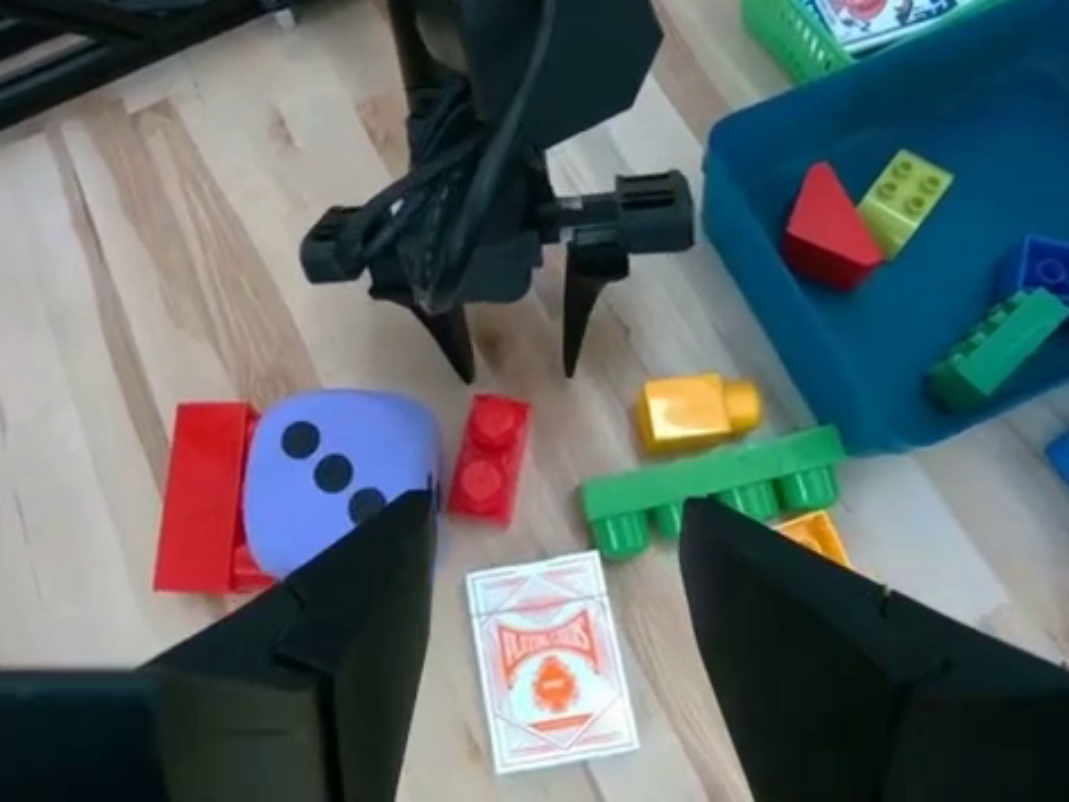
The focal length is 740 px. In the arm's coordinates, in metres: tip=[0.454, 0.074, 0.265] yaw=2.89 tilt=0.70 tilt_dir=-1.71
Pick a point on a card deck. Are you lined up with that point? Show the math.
Card deck: at (551, 673)
Spot straight below the gripper: (559, 612)
Error right in the image ~ -0.004 m
Error up in the image ~ -0.027 m
Image right, in the arm's axes = (cos(yaw), sin(yaw)) = (cos(2.89), sin(2.89)) = (-0.969, 0.249)
Image up, in the arm's axes = (-sin(yaw), cos(yaw)) = (-0.249, -0.969)
Move = error right * image right + error up * image up = -0.004 * (-0.969, 0.249) + (-0.027) * (-0.249, -0.969) = (0.011, 0.025) m
Target = tip + move = (0.454, 0.074) + (0.011, 0.025) = (0.465, 0.099) m
Length of the move = sqrt(0.011**2 + 0.025**2) = 0.027 m
Lined up (within 0.02 m)? 0.027 >= 0.02, so no
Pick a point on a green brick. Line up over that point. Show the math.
Green brick: at (1024, 318)
Spot straight below the gripper: (559, 612)
Error right in the image ~ 0.233 m
Error up in the image ~ 0.138 m
Image right, in the arm's axes = (cos(yaw), sin(yaw)) = (cos(2.89), sin(2.89)) = (-0.969, 0.249)
Image up, in the arm's axes = (-sin(yaw), cos(yaw)) = (-0.249, -0.969)
Move = error right * image right + error up * image up = 0.233 * (-0.969, 0.249) + 0.138 * (-0.249, -0.969) = (-0.260, -0.076) m
Target = tip + move = (0.454, 0.074) + (-0.260, -0.076) = (0.194, -0.002) m
Length of the move = sqrt((-0.260)**2 + (-0.076)**2) = 0.271 m
Lined up before moving (within 0.02 m)? 0.271 >= 0.02, so no
